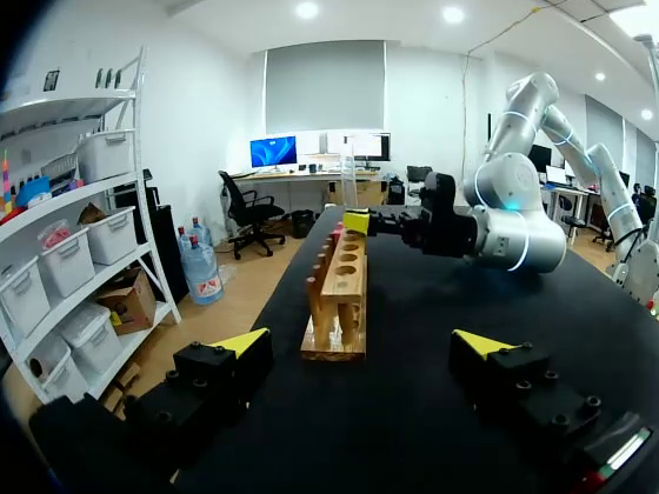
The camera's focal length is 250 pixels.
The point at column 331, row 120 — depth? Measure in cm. Depth: 266.3 cm.
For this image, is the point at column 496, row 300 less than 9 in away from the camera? no
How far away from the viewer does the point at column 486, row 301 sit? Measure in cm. 30.6 cm from the camera.
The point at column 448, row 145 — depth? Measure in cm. 253.4 cm or so.
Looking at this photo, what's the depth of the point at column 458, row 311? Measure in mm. The camera is 296 mm from the point at column 458, row 311.
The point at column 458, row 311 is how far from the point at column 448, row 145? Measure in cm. I get 287.0 cm.
